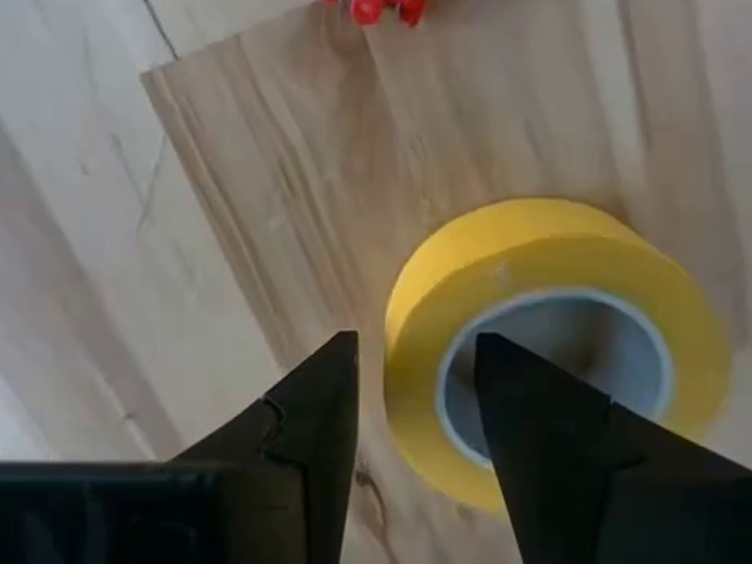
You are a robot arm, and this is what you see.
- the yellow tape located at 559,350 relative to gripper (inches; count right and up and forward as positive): 1.2, 0.1, 0.1
